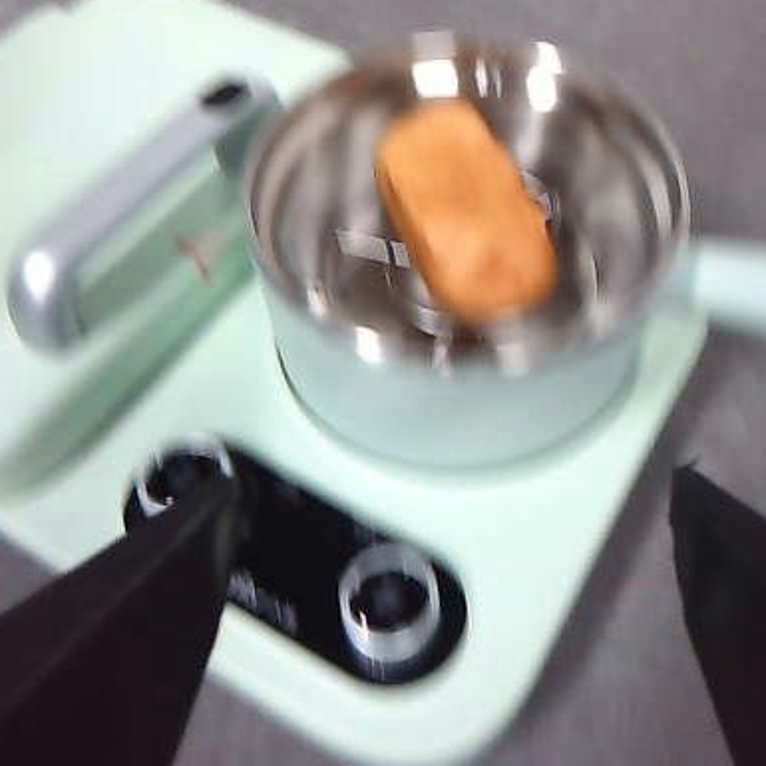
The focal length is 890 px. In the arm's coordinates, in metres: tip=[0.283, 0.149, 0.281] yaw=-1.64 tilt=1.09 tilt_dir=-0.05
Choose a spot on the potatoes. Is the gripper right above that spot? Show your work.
Potatoes: at (466, 207)
Going straight down, the gripper lands: below the picture
Gap right in the picture ~ 0.001 m
Gap up in the picture ~ 0.172 m
Picture right, in the arm's axes = (cos(yaw), sin(yaw)) = (cos(-1.64), sin(-1.64)) = (-0.069, -0.998)
Picture up, in the arm's axes = (-sin(yaw), cos(yaw)) = (0.998, -0.069)
Move = gap right * picture right + gap up * picture up = 0.001 * (-0.069, -0.998) + 0.172 * (0.998, -0.069) = (0.172, -0.013) m
Target = tip + move = (0.283, 0.149) + (0.172, -0.013) = (0.455, 0.136) m
Distance to move = sqrt(0.172**2 + (-0.013)**2) = 0.172 m
Lined up (within 0.02 m)? 0.172 >= 0.02, so no
